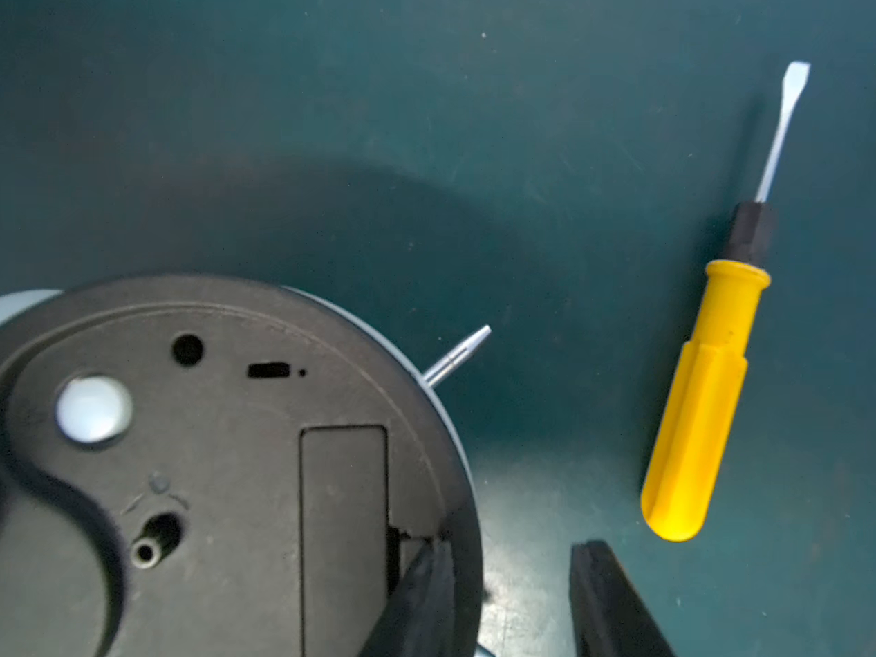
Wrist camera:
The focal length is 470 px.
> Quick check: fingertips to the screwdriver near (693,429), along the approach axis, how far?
0.048 m
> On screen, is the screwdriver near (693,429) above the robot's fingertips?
yes
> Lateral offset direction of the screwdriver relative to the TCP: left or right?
right
